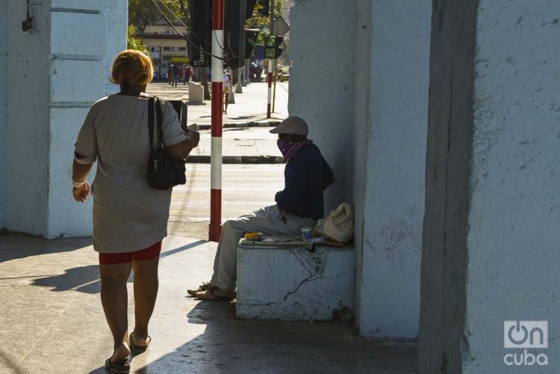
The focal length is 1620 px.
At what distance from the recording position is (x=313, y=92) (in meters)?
12.4

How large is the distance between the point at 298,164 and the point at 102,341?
2380mm

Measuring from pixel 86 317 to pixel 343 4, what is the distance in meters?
3.06

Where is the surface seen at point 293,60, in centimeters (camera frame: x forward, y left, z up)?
(1252, -10, 97)

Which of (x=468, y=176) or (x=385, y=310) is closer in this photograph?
(x=468, y=176)

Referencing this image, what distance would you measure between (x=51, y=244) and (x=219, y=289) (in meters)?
3.88

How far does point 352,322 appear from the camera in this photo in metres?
11.2

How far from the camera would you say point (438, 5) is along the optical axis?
549 centimetres

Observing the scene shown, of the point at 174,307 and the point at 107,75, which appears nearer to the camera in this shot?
the point at 174,307

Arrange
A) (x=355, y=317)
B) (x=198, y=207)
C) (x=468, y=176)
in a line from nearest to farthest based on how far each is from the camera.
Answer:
(x=468, y=176) → (x=355, y=317) → (x=198, y=207)

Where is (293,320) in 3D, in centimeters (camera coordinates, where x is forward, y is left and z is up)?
(1121, -9, -92)

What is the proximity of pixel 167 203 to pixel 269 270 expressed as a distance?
6.78 ft

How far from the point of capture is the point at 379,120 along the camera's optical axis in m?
10.1

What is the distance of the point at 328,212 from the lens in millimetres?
12663

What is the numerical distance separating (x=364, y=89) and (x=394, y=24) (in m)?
0.74

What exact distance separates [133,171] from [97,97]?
7.35 m

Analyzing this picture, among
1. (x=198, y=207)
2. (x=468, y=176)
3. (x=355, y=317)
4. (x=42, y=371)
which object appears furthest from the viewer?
(x=198, y=207)

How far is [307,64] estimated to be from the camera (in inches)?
487

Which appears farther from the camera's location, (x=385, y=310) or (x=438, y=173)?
(x=385, y=310)

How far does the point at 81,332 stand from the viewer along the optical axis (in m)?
10.4

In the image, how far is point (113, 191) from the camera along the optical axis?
890cm

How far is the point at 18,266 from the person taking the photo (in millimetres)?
13853

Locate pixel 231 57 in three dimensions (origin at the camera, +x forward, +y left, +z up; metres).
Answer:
(17.04, 0.51, 1.36)
